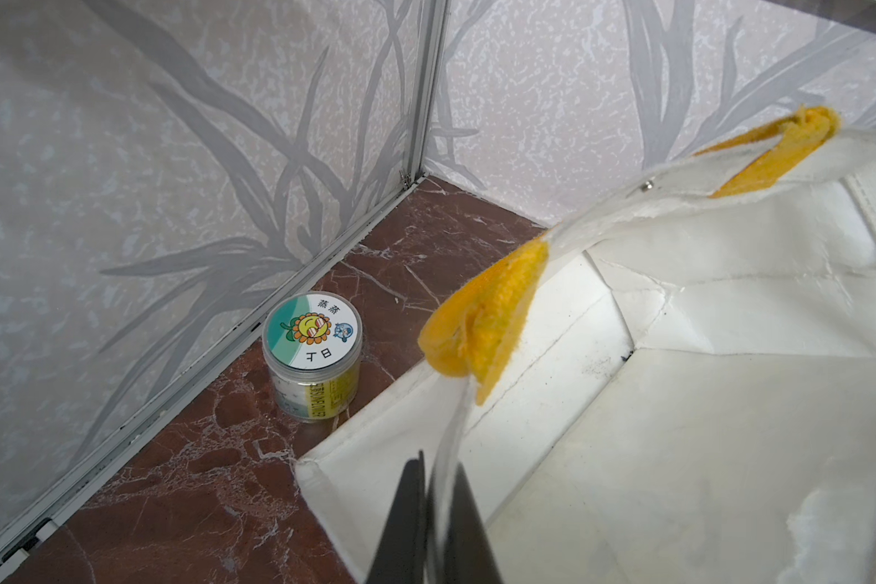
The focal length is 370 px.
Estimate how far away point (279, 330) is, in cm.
31.4
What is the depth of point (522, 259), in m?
0.101
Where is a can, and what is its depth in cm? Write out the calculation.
Pixel: (313, 330)
Opposite edges: (302, 294), (330, 417)
Size in the image = √((330 − 302)² + (417 − 294)²) = 126 px
Real size ≈ 10.9 cm
Depth = focal length × real size ÷ size in the image = 370 × 10.9 ÷ 126 = 32.0 cm
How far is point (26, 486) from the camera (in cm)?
30.4
